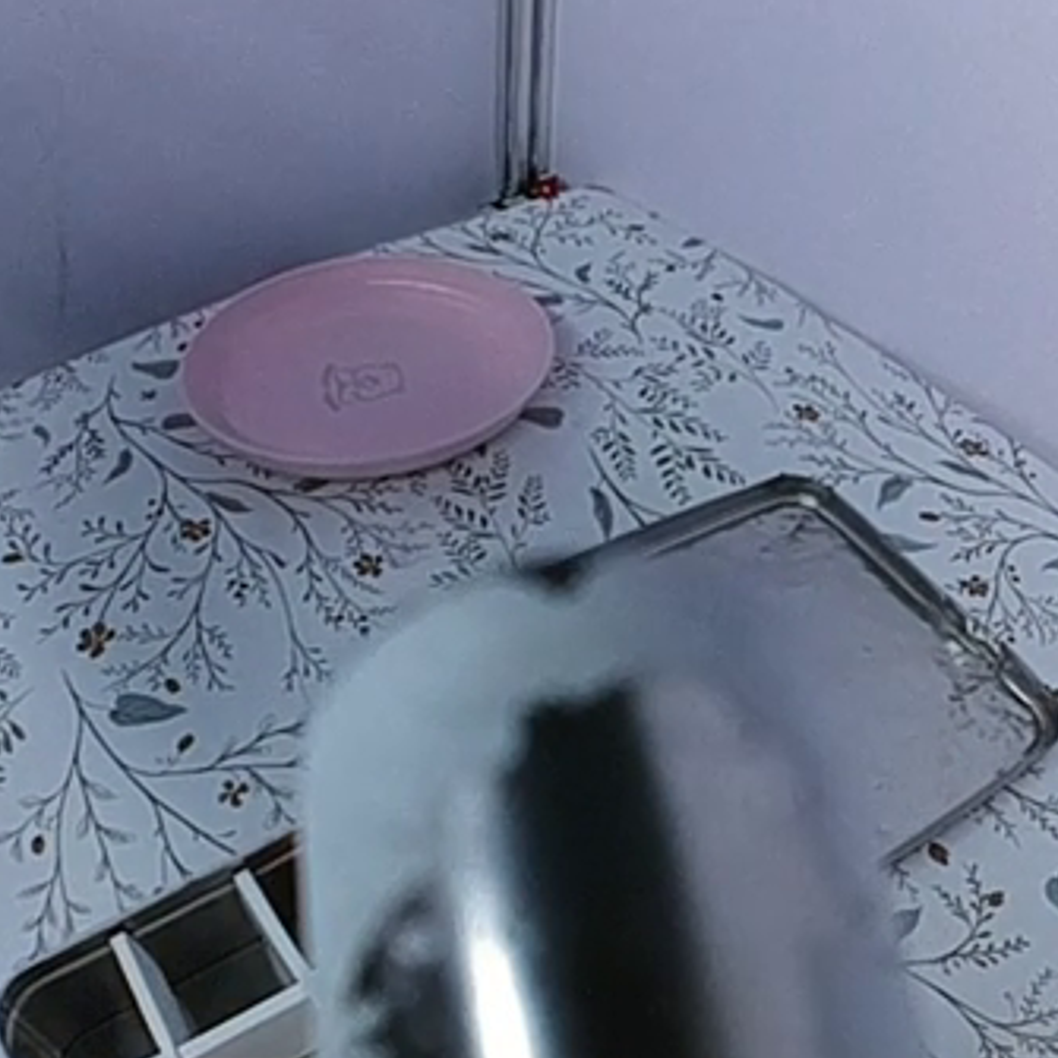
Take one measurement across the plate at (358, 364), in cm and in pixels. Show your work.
Real span: about 19.6 cm
Opposite edges: (183, 395), (552, 338)
Apparent span = sqrt((552 - 183)^2 + (395 - 338)^2) = 373 px
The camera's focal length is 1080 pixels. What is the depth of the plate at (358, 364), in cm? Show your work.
Depth = focal length * real span / apparent span = 1080 * 19.6 / 373 = 56.8 cm
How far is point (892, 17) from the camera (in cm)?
50.0
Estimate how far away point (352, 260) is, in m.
0.599
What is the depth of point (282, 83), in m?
0.616
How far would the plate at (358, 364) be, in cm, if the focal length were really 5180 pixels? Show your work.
Depth = focal length * real span / apparent span = 5180 * 19.6 / 373 = 272.2 cm
